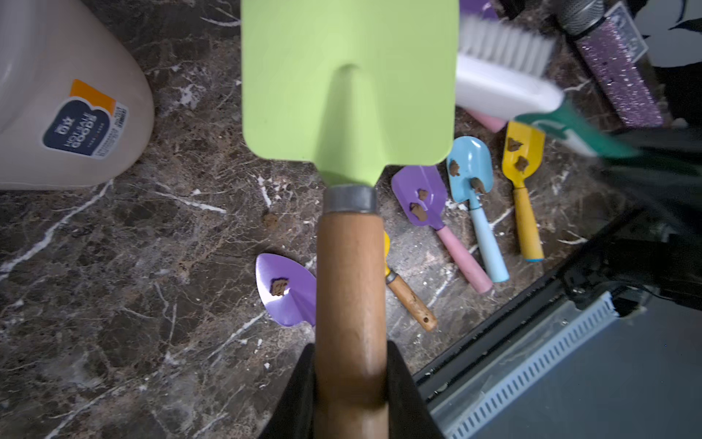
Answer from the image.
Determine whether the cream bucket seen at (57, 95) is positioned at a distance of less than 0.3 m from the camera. yep
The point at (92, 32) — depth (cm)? About 18.1 cm.
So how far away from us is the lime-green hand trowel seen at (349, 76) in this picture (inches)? 3.2 in, roughly.
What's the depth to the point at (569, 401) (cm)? Approximately 40.0 cm.
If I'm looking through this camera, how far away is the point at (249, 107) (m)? 0.082 m, roughly.
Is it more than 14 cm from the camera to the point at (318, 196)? yep
